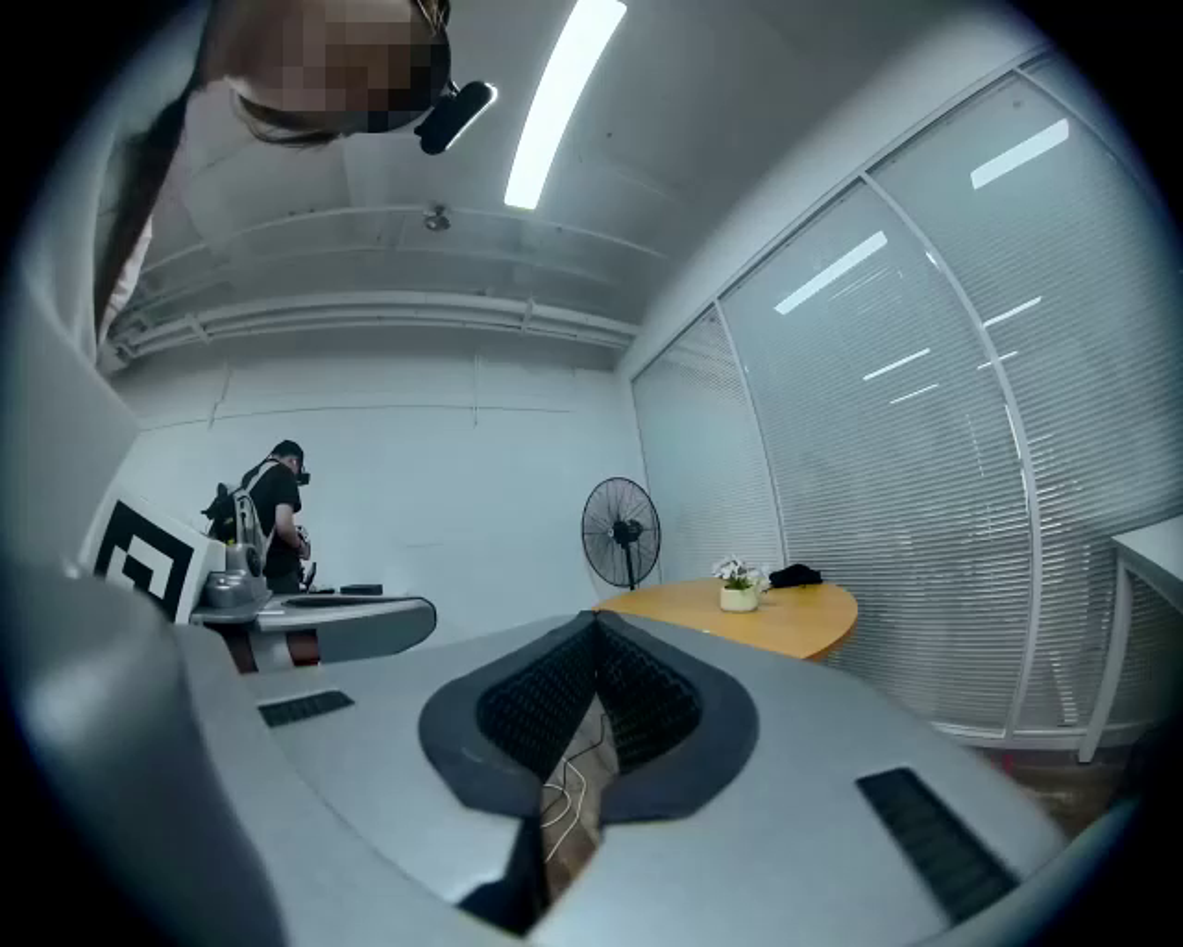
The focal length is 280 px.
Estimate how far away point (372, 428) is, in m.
1.832
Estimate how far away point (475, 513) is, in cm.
198.0
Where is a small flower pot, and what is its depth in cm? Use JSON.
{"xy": [732, 600], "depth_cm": 83.3}
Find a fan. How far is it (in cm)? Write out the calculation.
Pixel: (621, 528)
Edge pixels: (583, 533), (660, 533)
Apparent span = 660 - 583 = 77 px
Actual span ≈ 56.0 cm
Depth = focal length × actual span / apparent span = 280 × 56.0 / 77 = 203.6 cm
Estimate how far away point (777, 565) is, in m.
1.263
